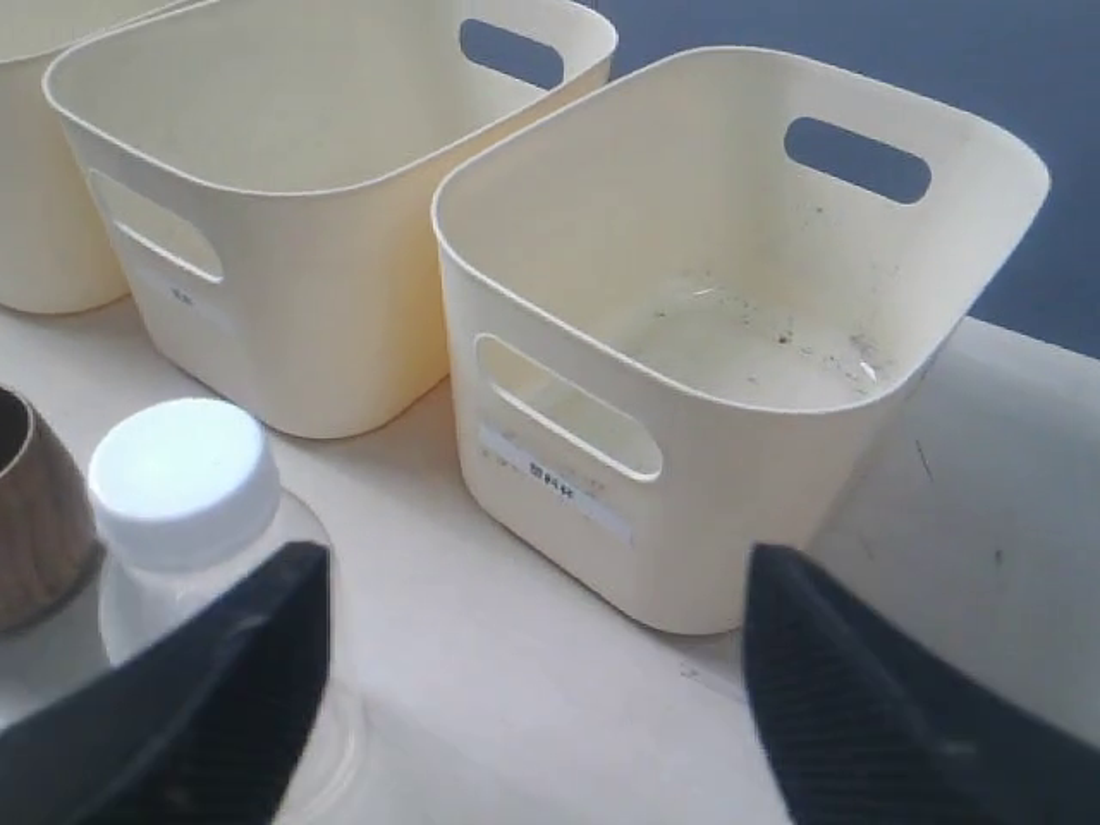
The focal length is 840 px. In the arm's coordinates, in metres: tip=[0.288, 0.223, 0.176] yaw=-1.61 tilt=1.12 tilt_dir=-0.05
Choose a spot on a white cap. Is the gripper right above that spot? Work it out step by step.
White cap: at (183, 480)
Going straight down, the gripper lands: below the image
Offset right in the image ≈ -0.078 m
Offset up in the image ≈ 0.053 m
Image right, in the arm's axes = (cos(yaw), sin(yaw)) = (cos(-1.61), sin(-1.61)) = (-0.039, -0.999)
Image up, in the arm's axes = (-sin(yaw), cos(yaw)) = (0.999, -0.039)
Move = offset right × image right + offset up × image up = -0.078 × (-0.039, -0.999) + 0.053 × (0.999, -0.039) = (0.056, 0.076) m
New position = tip + move = (0.288, 0.223) + (0.056, 0.076) = (0.344, 0.299) m
Length of the move = √(0.056² + 0.076²) = 0.094 m
Lined up (within 0.02 m)? 0.094 ≥ 0.02, so no
